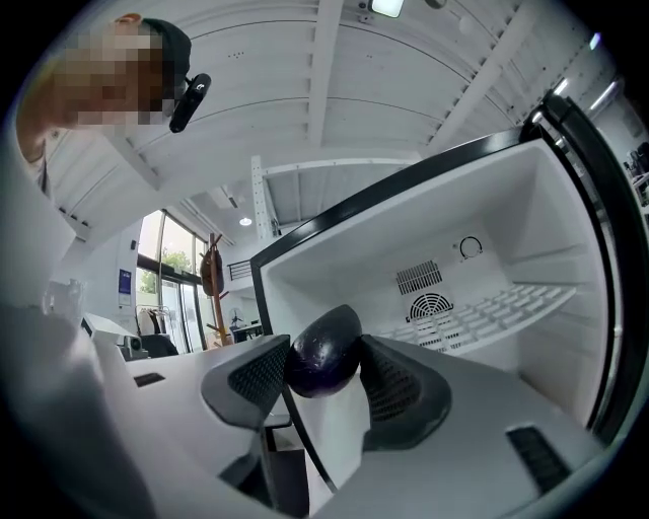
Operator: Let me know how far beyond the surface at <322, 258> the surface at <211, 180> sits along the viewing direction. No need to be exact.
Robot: 1149 mm farther.
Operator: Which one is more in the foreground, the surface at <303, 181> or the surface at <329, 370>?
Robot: Pretty sure it's the surface at <329, 370>.
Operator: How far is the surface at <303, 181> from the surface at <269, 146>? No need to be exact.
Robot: Looks like 1072 mm.
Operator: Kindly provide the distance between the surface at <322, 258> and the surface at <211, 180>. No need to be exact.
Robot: Roughly 1907 mm.
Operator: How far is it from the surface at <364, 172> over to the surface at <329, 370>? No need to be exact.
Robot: Roughly 1062 mm in a straight line.
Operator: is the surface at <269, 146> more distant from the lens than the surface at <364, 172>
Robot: Yes.
